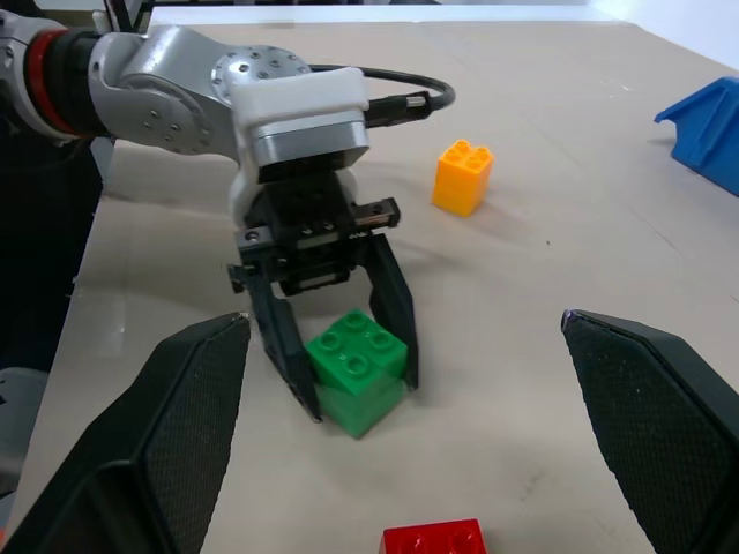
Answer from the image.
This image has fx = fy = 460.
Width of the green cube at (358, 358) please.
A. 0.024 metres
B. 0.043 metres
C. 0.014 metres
B
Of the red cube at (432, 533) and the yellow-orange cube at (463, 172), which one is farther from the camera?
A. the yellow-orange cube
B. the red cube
A
